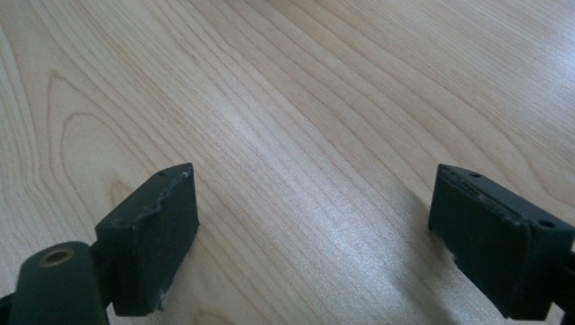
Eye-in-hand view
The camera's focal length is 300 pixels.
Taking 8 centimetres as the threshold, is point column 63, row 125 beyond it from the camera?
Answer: yes
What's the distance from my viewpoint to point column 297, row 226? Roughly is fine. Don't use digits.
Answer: ten centimetres
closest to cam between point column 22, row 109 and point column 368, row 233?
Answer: point column 368, row 233
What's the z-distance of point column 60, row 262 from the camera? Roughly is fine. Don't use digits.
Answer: five centimetres
